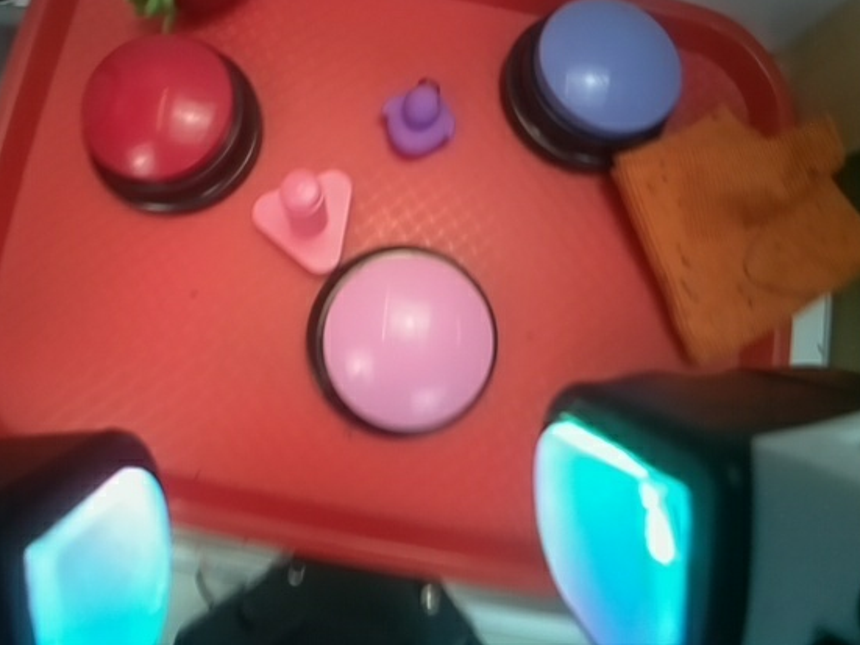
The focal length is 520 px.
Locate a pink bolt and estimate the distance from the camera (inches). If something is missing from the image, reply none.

(305, 214), 8.0 in

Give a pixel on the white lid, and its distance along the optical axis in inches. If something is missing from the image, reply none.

none

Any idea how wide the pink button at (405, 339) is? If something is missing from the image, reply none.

about 3.1 in

